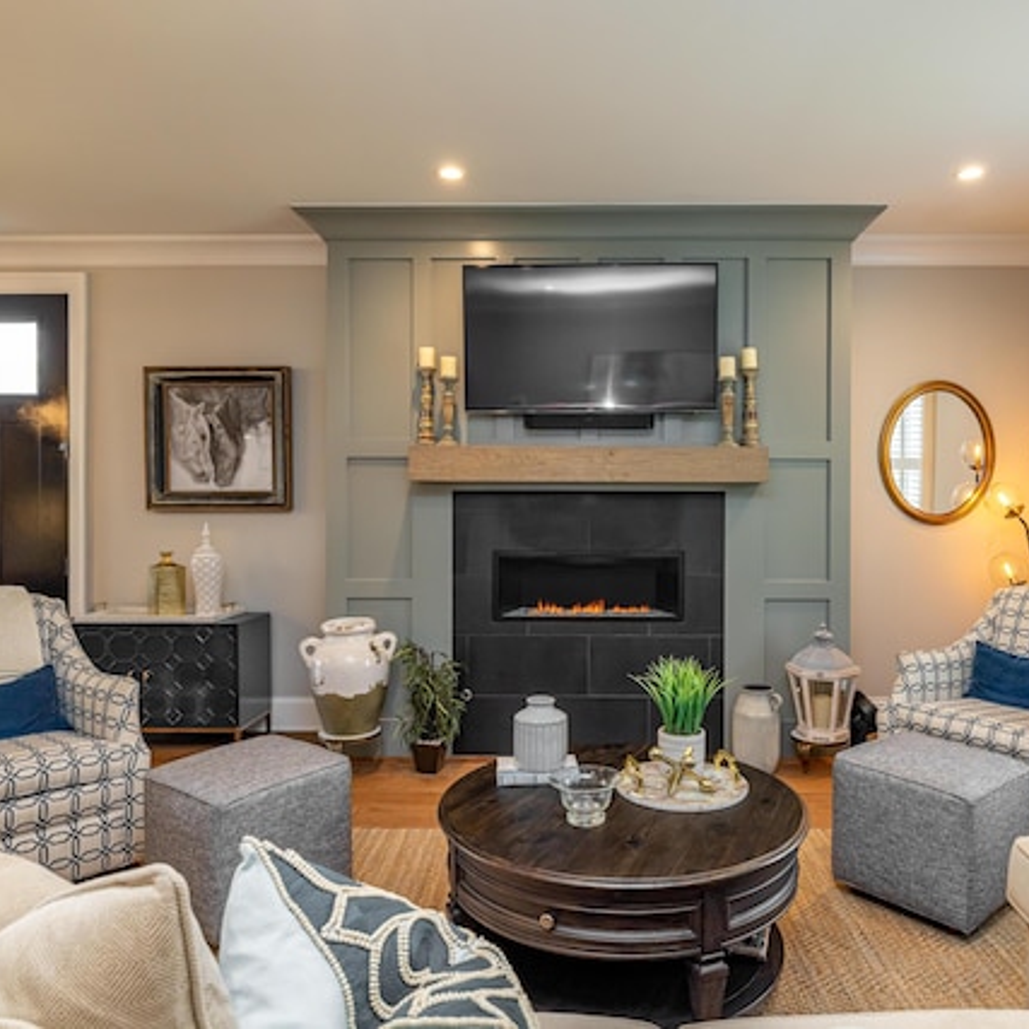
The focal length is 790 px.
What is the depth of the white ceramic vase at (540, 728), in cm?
229.7
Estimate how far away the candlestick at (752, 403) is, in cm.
388.3
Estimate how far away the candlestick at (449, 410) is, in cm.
390.2
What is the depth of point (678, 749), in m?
2.299
